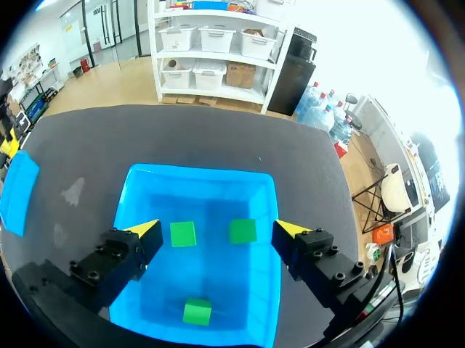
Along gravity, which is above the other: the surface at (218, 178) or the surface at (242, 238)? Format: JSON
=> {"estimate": "surface at (218, 178)"}
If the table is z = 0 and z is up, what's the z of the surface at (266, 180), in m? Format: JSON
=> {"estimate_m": 0.070}
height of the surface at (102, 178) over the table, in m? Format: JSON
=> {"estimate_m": 0.000}
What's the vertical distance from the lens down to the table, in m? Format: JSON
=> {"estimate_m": 0.218}
